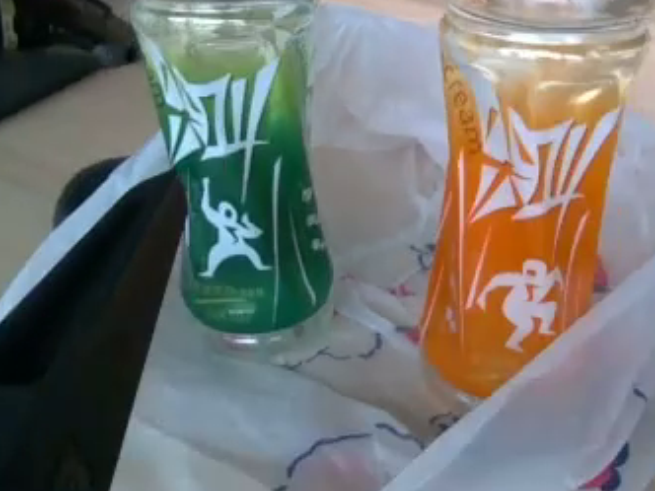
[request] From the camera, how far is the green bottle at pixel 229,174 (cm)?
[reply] Approximately 25.9 cm.
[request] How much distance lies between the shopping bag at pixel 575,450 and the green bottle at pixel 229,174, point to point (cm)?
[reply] 16.2 cm or so.
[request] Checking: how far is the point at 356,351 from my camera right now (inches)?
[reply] The depth is 12.7 in.
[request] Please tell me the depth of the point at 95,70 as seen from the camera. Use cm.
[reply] I'd say 71.7 cm.
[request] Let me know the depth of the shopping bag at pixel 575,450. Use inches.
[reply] I'd estimate 8.6 in.
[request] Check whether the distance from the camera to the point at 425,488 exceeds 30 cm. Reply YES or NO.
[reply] NO
